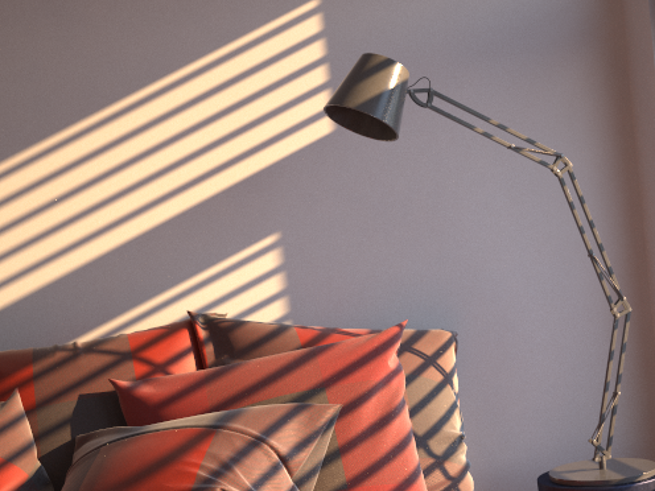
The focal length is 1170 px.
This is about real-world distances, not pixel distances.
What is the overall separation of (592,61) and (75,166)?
4.99ft

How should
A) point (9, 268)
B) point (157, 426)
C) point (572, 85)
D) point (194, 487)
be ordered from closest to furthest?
1. point (194, 487)
2. point (157, 426)
3. point (9, 268)
4. point (572, 85)

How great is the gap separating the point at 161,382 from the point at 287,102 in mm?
953

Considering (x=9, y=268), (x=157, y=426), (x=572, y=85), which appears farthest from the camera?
(x=572, y=85)

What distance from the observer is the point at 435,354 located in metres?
3.17

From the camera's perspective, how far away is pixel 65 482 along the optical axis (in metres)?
2.57

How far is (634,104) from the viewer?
348 centimetres

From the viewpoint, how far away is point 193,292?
3.33 meters

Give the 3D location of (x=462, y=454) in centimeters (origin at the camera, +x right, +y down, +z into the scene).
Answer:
(35, 54, 301)

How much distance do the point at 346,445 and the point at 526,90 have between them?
4.40 ft

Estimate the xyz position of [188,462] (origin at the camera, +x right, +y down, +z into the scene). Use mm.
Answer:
(-284, 441, 2346)

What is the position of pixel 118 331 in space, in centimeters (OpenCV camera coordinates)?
(-59, 25, 330)

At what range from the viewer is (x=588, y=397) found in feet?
11.4

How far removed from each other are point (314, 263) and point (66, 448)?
3.06ft

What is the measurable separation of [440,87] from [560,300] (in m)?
0.71

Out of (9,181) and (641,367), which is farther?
(641,367)

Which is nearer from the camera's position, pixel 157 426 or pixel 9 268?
pixel 157 426

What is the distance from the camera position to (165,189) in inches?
131

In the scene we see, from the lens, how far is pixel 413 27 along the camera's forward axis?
3.42 m

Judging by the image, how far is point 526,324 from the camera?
11.3 feet

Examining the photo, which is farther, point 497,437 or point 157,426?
point 497,437

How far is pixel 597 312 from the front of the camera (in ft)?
11.4

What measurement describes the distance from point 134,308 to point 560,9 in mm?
1502
